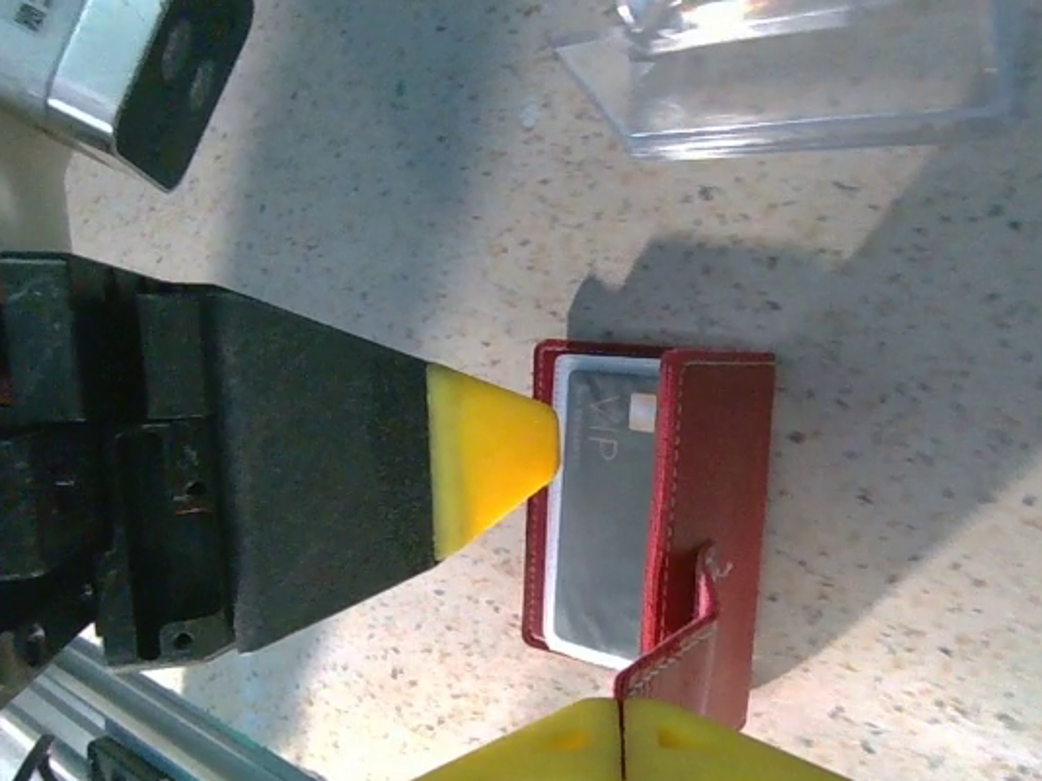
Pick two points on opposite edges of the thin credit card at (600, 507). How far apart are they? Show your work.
Actual size ≈ 9.4 cm
Opposite edges: (592, 658), (608, 357)
Size in the image = sqrt((608 - 592)^2 + (658 - 357)^2) = 301 px
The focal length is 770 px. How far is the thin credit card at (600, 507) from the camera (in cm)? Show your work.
Distance from the camera = focal length * actual size / size in the image = 770 * 9.4 / 301 = 24.0 cm
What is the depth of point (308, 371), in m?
0.124
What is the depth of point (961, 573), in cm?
19.0
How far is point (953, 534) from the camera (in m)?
0.191
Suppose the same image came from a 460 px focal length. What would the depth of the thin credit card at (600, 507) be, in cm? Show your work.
Distance from the camera = focal length * actual size / size in the image = 460 * 9.4 / 301 = 14.4 cm
